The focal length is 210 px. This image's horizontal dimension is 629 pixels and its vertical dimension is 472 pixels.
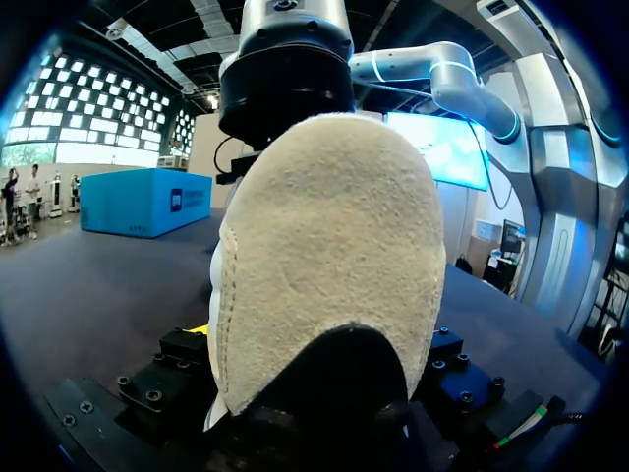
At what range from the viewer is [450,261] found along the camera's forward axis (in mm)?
2317

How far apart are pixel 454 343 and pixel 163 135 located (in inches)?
266.79

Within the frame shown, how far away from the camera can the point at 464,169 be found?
4.587ft

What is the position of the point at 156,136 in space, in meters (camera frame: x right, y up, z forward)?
(-4.429, 2.971, 4.097)

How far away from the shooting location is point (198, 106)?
456.4cm

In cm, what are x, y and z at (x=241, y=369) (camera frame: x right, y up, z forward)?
(-1.9, -3.4, 4.6)

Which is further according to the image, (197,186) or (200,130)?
(200,130)

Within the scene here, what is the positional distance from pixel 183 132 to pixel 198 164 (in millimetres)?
3961

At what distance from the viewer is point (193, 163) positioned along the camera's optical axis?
2269 mm

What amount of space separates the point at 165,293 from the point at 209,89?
6.300 m

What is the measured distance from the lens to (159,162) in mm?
3141

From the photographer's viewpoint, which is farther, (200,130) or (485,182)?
(200,130)

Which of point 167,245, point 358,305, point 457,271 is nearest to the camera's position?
point 358,305

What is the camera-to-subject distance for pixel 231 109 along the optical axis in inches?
2.98

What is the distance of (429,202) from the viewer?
50 millimetres

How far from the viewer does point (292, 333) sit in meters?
0.046

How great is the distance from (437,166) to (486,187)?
19.87 inches

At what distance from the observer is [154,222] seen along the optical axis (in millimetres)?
326

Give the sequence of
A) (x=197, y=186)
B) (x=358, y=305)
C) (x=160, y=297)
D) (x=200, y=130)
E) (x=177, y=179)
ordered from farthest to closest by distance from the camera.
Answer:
(x=200, y=130), (x=197, y=186), (x=177, y=179), (x=160, y=297), (x=358, y=305)

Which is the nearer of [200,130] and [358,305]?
[358,305]

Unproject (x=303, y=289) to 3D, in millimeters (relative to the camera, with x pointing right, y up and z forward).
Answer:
(-2, -11, 47)

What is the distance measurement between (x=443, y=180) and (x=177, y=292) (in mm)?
1979
